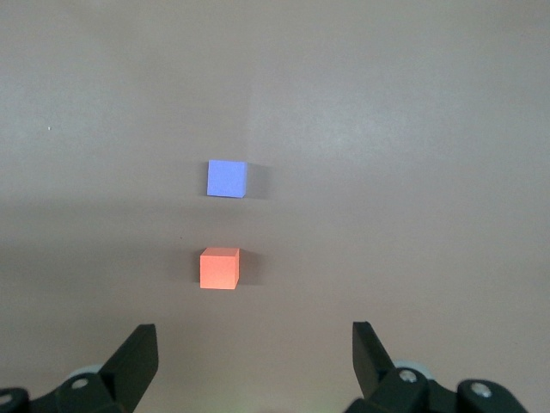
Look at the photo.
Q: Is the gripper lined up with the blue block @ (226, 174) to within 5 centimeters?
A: no
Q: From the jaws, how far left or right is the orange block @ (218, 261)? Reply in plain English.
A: Close to 8.7 centimeters left.
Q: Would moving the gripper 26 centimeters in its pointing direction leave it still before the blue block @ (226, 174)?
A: yes
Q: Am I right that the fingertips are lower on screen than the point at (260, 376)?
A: No.
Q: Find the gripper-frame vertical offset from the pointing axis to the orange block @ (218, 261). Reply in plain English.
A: You'd move 8.3 centimeters down.
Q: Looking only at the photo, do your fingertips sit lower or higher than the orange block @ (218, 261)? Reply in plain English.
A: In the photo, the fingertips appear lower than the orange block @ (218, 261).
